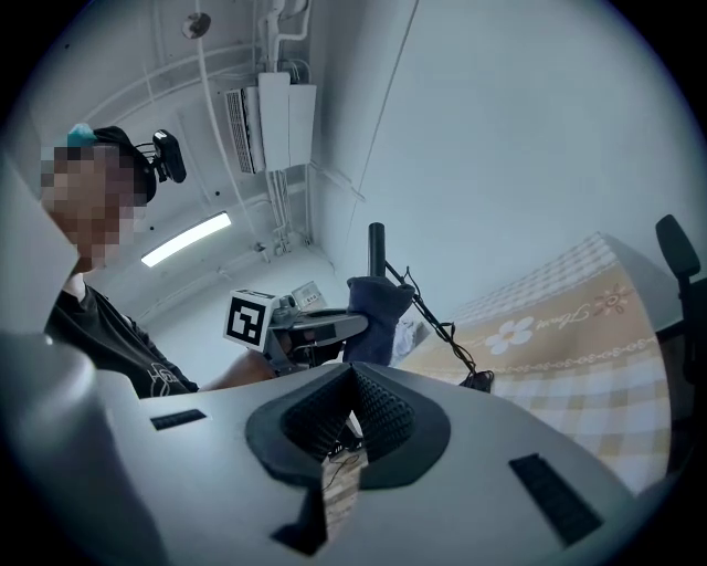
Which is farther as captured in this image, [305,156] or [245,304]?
[305,156]

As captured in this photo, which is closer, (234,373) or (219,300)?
(234,373)

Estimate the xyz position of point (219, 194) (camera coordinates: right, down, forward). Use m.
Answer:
(-1.776, -1.154, 1.732)

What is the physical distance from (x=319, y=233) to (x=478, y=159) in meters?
2.640

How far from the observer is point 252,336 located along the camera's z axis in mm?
184

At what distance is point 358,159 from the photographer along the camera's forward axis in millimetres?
1351

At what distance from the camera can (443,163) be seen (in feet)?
2.596

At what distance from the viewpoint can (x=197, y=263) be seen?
2.193 m

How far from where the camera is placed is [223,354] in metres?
2.183

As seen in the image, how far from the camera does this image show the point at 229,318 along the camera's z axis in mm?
186

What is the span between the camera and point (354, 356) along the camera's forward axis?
234 mm

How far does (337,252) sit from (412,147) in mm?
1956

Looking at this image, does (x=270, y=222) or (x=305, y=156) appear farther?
(x=270, y=222)

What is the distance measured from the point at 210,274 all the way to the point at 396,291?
325.5cm

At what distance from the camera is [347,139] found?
1314mm

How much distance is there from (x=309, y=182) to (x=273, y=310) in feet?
7.964

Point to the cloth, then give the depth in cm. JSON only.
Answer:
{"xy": [376, 314], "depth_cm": 23.2}

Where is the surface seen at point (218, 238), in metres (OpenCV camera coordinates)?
(-2.055, -0.646, 2.116)
